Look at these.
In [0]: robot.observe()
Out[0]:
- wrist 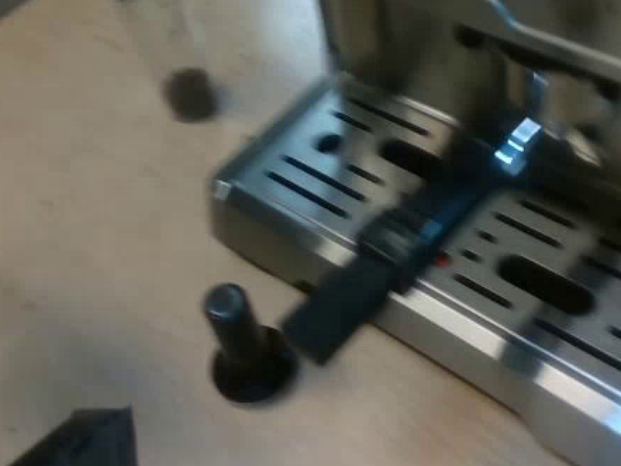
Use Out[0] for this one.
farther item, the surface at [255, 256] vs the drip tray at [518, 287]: The surface at [255, 256]
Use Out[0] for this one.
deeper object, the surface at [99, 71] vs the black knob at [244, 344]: The surface at [99, 71]
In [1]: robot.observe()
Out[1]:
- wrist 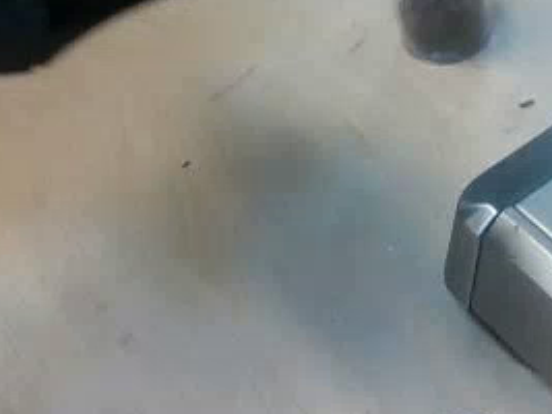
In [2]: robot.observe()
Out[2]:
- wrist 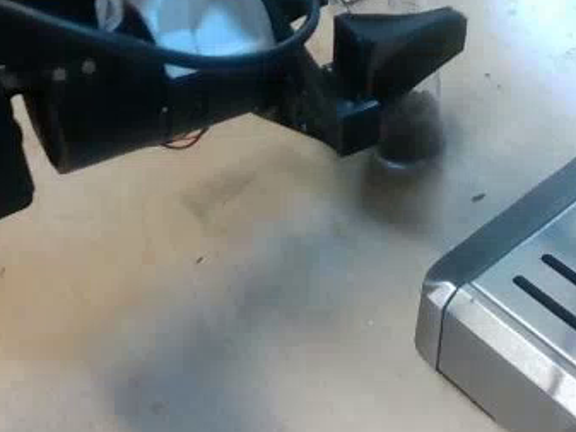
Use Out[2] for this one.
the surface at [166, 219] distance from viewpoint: 57 cm
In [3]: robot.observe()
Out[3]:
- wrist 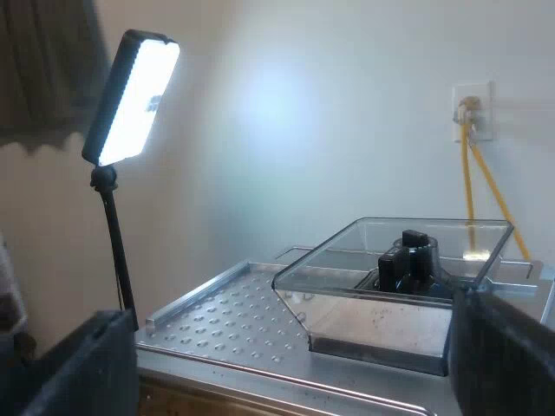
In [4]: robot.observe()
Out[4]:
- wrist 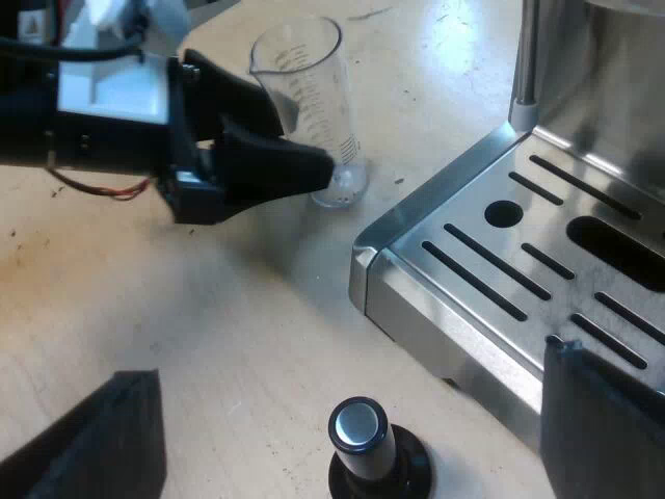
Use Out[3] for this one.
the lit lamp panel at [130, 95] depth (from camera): 88 cm
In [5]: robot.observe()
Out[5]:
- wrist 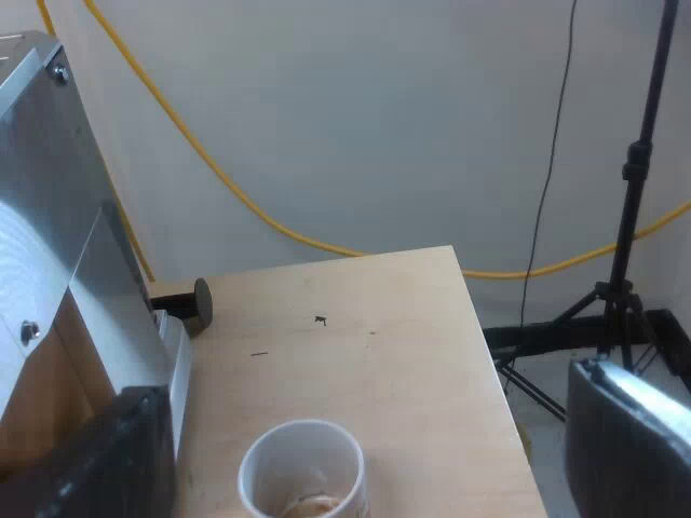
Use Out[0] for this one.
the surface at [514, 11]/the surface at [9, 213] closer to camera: The surface at [514, 11]
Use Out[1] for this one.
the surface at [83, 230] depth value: 53 cm
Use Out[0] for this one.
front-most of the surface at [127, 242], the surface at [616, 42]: The surface at [616, 42]
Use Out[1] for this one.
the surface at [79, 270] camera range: 52 cm
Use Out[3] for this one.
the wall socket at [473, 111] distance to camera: 108 cm
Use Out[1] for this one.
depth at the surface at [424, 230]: 49 cm
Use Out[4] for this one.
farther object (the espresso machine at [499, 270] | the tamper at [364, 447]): The espresso machine
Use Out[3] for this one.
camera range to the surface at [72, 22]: 156 cm
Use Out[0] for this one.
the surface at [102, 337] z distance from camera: 54 cm
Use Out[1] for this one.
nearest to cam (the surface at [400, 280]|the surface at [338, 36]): The surface at [400, 280]
